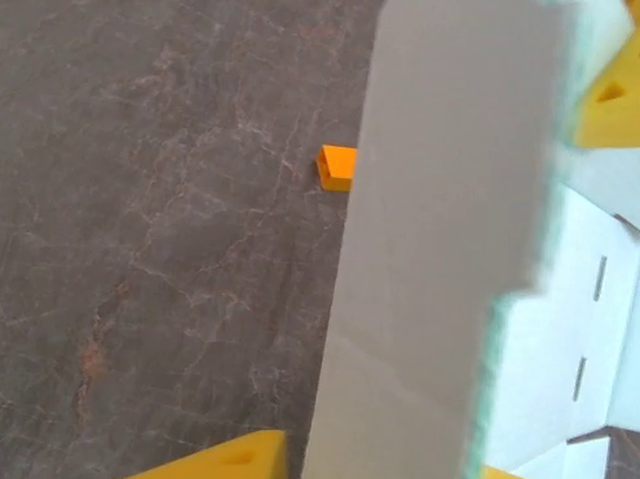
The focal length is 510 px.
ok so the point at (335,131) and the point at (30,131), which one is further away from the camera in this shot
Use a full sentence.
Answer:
As for the point at (335,131) and the point at (30,131), the farther away is the point at (335,131).
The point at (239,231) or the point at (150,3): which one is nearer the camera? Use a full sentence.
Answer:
Between the point at (150,3) and the point at (239,231), the nearer to the camera turns out to be the point at (239,231).
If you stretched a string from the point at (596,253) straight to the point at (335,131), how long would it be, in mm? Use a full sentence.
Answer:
distance from the point at (596,253) to the point at (335,131) is roughly 256 mm
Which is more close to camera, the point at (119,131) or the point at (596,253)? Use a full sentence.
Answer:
Of the point at (119,131) and the point at (596,253), the one in front from the camera's view is the point at (596,253).
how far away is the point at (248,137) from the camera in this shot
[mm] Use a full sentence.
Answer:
The depth of the point at (248,137) is 385 mm.
